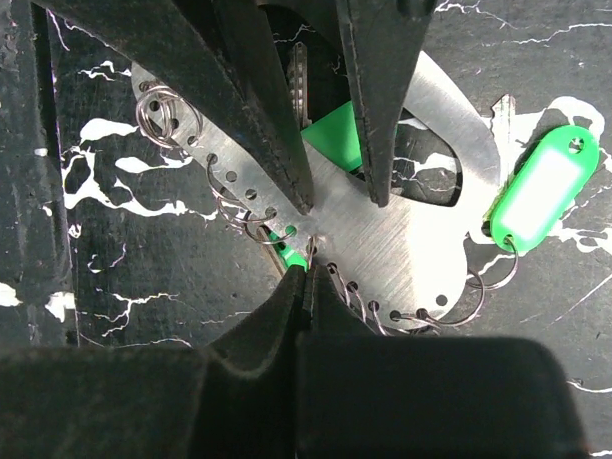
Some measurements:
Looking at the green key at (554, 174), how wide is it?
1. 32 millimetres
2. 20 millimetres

2.

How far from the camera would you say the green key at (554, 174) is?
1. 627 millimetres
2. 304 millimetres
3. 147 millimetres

3.

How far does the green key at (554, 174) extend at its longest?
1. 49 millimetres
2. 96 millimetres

1.

